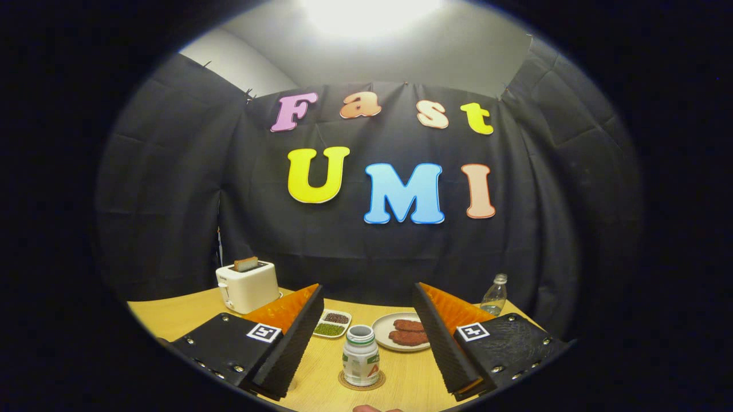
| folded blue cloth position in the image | folded blue cloth not found |
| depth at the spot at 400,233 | 70.9 cm |
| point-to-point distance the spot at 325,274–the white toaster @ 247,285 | 35.0 cm |
